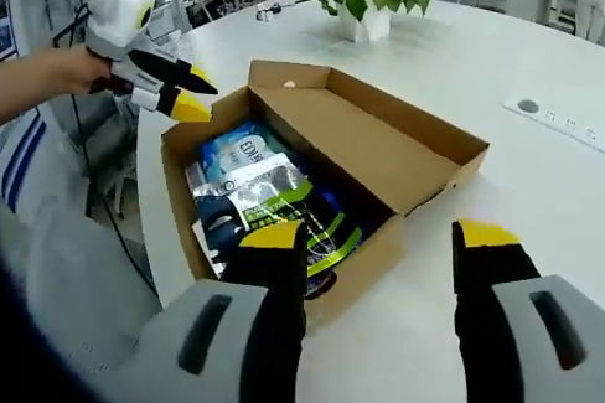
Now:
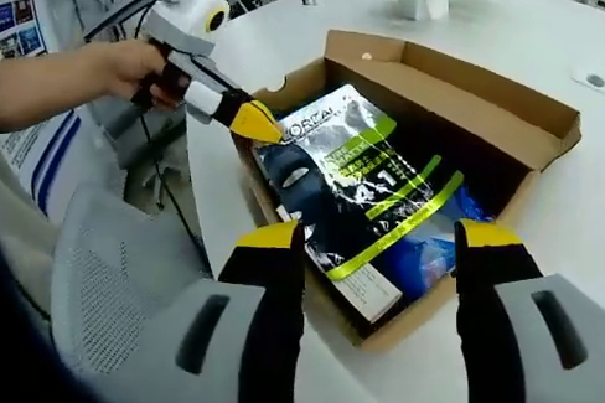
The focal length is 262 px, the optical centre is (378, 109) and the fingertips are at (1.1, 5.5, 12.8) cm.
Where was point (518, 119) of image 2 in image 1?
[426, 149]
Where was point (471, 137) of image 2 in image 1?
[348, 176]
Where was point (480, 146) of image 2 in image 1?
[355, 186]
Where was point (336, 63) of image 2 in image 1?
[255, 94]
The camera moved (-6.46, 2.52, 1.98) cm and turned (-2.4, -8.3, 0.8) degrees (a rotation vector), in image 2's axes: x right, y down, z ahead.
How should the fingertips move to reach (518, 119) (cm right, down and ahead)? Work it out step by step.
Same point in image 1: (426, 149)
Lens distortion: too large to triangulate
Depth by eye ~ 28.4 cm
Right of the camera ~ 17.0 cm
Down from the camera ~ 1.2 cm
Offset = (right, down, depth) - fingertips = (17.0, 1.2, 28.4) - (1.1, 5.5, 12.8) = (15.9, -4.3, 15.6) cm
Would the fingertips close on that exact spot? no
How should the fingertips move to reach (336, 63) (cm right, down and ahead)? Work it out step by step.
Same point in image 1: (255, 94)
Lens distortion: too large to triangulate
Depth by eye ~ 32.7 cm
Right of the camera = (x - centre x) * depth / focal length = (336 - 378) * 32.7 / 262 = -5.2 cm
Down from the camera = (y - centre y) * depth / focal length = (63 - 109) * 32.7 / 262 = -5.7 cm
Offset = (right, down, depth) - fingertips = (-5.2, -5.7, 32.7) - (1.1, 5.5, 12.8) = (-6.3, -11.2, 19.9) cm
Would the fingertips close on that exact spot? no
